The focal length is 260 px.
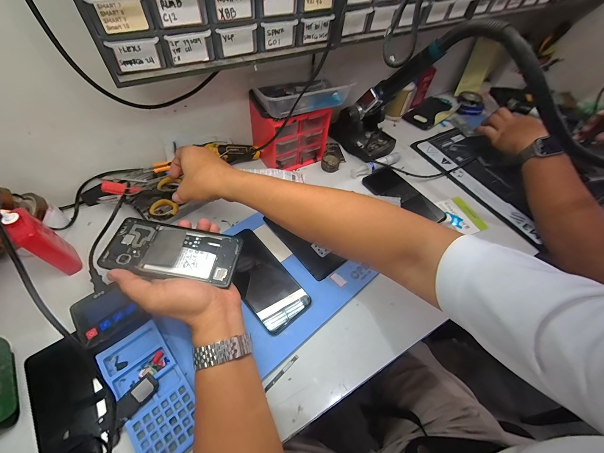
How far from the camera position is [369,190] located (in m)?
0.542

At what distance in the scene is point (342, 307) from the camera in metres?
0.391

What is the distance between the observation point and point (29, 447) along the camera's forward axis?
276 mm

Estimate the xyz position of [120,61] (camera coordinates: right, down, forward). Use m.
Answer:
(-0.189, -0.172, 0.274)

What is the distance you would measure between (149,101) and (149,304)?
324mm

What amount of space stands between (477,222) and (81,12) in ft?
2.107

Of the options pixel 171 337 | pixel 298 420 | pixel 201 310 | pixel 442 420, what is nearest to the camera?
pixel 201 310

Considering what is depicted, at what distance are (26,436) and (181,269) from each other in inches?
9.13

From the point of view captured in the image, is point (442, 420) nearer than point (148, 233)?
No

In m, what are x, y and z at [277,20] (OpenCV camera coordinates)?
(-0.030, -0.253, 0.322)

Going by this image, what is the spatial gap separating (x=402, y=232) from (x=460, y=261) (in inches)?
2.40

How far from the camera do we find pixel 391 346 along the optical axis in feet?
1.209

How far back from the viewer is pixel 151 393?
0.996 feet

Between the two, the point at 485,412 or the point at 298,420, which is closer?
the point at 298,420

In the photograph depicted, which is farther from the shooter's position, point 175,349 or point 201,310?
point 175,349

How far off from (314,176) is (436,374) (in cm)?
46.7

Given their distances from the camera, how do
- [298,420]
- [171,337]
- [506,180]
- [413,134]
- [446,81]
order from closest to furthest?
[298,420]
[171,337]
[506,180]
[413,134]
[446,81]

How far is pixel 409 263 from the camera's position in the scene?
293 millimetres

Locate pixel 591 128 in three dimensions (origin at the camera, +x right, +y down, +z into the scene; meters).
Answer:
(0.641, -0.217, 0.582)

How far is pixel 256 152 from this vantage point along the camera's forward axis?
21.66 inches

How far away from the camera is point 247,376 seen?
279mm

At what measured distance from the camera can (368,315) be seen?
0.393 meters

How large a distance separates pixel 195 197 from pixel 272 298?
0.181m
